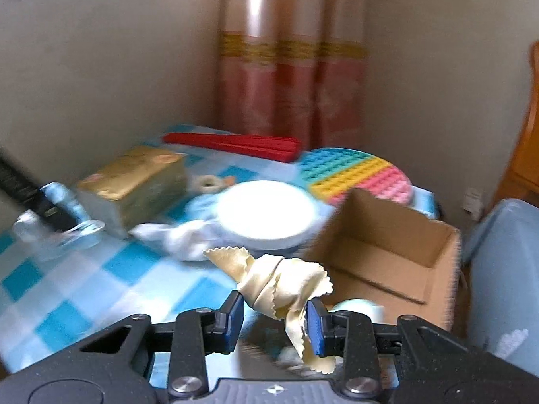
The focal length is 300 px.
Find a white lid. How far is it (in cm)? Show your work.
Location: (262, 215)
Edge pixels: (217, 215), (316, 215)
Size in pixels = 316 - 217 = 99 px
Actual size: about 9.5 cm
Distance = focal length * actual size / size in pixels = 300 * 9.5 / 99 = 28.8 cm
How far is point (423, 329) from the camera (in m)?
0.081
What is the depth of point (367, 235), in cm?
34.8
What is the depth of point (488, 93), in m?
0.807
